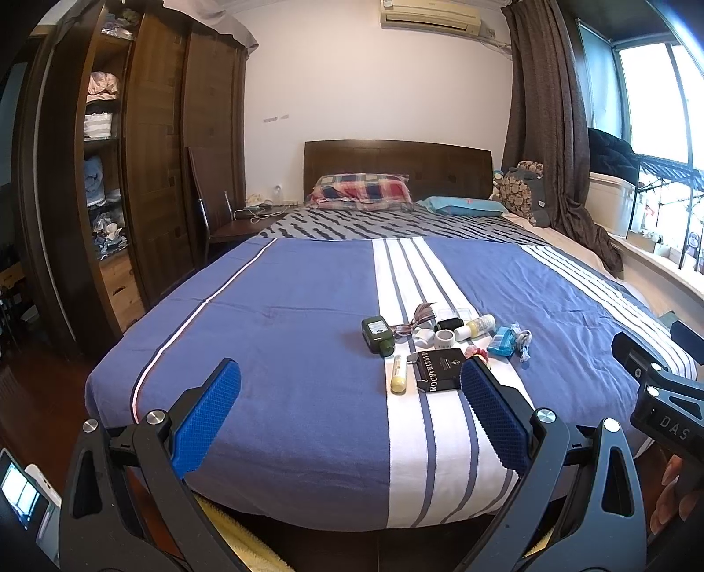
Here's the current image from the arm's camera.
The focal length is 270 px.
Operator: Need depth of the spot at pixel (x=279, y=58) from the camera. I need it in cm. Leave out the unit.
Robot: 162
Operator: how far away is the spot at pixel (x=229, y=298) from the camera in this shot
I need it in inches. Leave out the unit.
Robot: 23
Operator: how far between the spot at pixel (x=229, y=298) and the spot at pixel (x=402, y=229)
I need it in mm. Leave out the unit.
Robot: 855
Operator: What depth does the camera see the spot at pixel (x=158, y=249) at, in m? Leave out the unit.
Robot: 1.21
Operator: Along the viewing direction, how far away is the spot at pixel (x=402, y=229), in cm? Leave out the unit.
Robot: 121
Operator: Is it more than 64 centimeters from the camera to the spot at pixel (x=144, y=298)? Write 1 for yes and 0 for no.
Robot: 1
